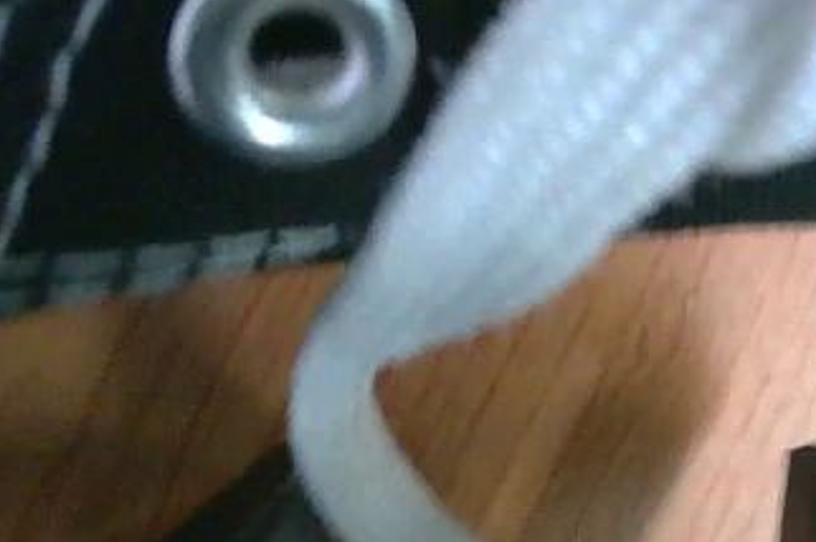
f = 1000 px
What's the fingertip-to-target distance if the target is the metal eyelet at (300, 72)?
From the fingertips, the distance to the metal eyelet at (300, 72) comes to 2.5 in.

